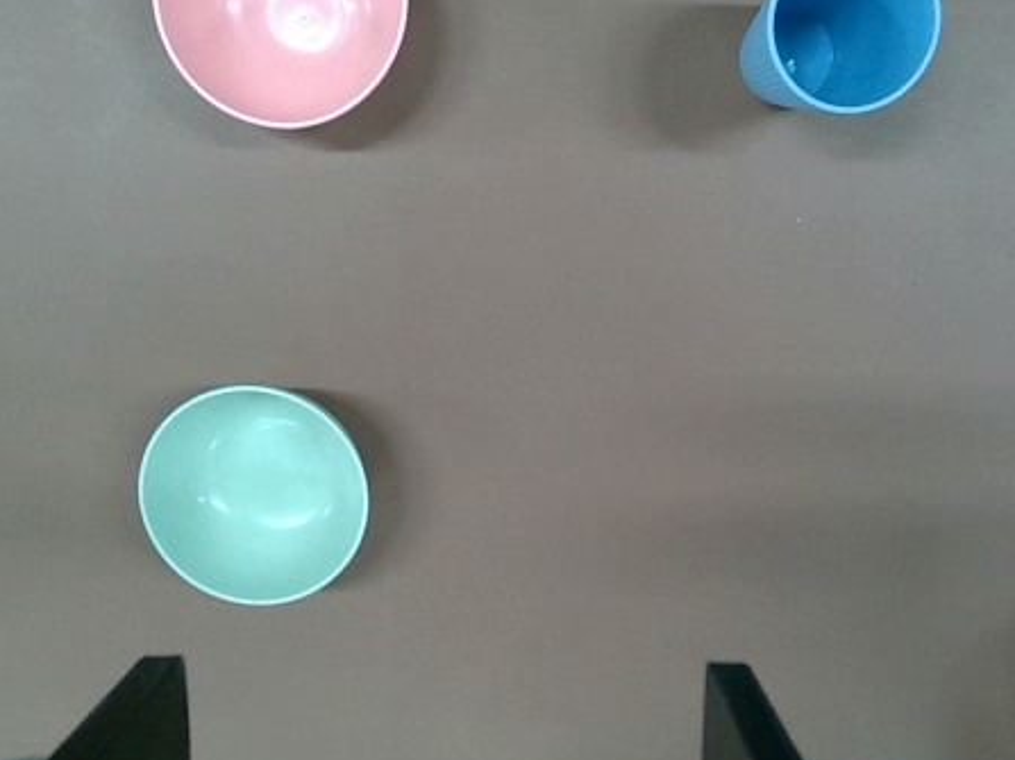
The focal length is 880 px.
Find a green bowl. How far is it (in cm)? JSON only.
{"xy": [250, 477], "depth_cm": 56.4}
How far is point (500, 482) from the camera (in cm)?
56.9
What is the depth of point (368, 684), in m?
0.596
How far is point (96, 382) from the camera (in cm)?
55.9
